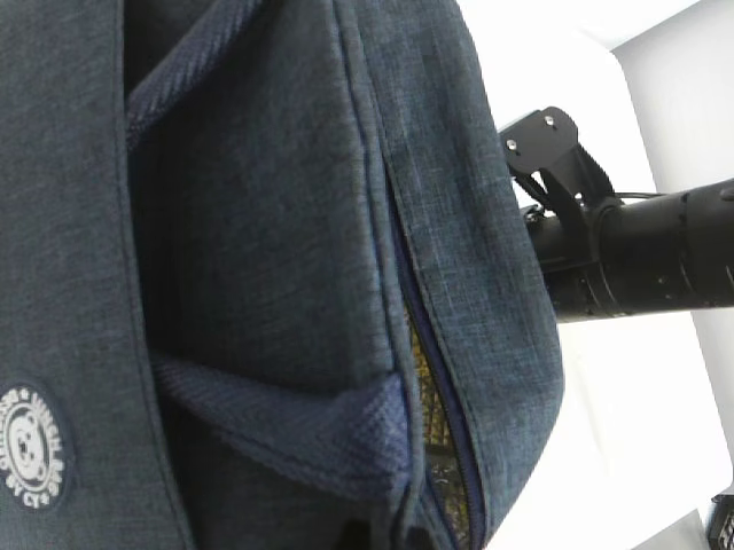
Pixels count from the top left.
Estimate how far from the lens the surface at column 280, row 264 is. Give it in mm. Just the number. 131
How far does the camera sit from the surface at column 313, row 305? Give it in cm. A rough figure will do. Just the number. 13
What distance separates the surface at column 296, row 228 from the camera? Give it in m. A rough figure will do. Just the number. 0.13
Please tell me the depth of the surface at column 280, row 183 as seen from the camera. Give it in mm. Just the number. 131
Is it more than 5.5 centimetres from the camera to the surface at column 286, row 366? yep
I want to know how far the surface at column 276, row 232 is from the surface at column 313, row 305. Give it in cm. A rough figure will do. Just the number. 2
